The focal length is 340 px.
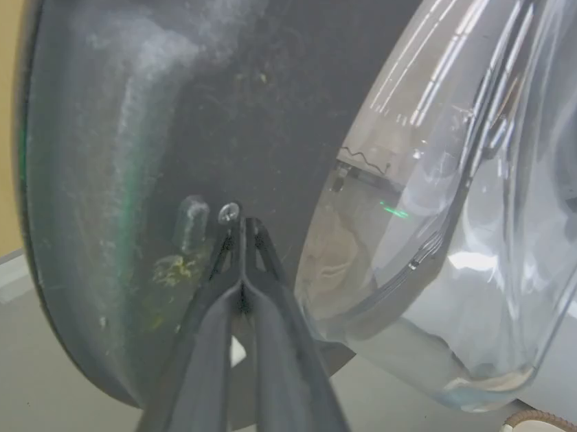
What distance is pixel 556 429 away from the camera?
1.432 ft

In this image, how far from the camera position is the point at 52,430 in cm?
47.9

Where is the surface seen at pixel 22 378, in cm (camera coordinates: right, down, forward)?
(-46.7, 28.8, 53.3)

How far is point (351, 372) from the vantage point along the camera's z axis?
2.037ft

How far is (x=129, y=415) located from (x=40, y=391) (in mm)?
166

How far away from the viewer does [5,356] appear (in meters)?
0.560

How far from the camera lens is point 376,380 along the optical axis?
0.617m

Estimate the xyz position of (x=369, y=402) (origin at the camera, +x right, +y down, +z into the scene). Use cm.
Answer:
(13.4, 31.6, 58.3)

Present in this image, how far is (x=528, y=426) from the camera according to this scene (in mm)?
458

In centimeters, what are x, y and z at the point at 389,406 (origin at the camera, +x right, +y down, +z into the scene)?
(16.7, 32.0, 58.2)

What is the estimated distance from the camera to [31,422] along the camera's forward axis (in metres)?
0.483

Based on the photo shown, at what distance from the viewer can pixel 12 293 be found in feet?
2.210

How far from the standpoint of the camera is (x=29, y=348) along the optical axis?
57.8cm
